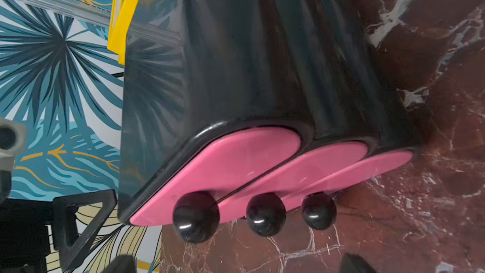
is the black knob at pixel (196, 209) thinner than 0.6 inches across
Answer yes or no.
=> no
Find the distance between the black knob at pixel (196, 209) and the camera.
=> approx. 6.2 inches
